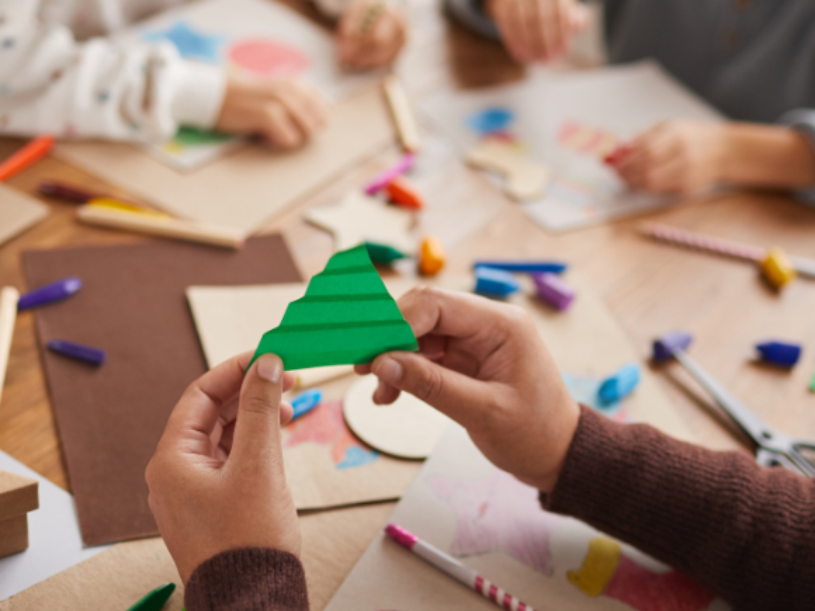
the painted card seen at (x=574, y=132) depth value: 914 millimeters
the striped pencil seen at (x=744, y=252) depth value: 811 millimeters
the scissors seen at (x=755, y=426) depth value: 660 millimeters
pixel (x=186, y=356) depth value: 631 millimeters
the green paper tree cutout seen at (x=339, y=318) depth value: 520 millimeters
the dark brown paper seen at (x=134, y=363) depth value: 621 millimeters
